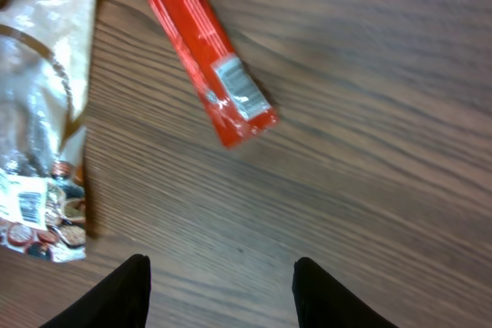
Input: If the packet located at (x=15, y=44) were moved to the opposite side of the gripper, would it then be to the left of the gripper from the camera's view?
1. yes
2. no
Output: 2. no
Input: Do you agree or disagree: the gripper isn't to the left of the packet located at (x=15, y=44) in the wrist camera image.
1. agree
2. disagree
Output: 1. agree
